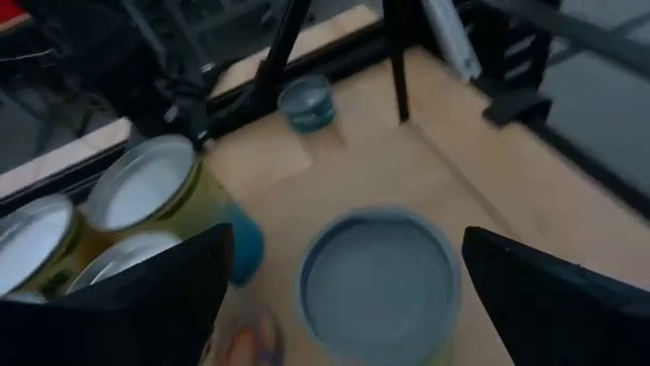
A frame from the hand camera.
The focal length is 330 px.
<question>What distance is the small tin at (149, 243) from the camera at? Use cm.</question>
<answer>~15.1cm.</answer>
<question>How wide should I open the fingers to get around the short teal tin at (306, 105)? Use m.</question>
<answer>~0.060m.</answer>
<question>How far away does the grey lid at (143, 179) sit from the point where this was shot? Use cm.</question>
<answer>~18.6cm.</answer>
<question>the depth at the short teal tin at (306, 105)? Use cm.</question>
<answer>~37.9cm.</answer>
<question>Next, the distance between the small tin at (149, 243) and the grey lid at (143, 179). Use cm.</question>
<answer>~5.2cm.</answer>
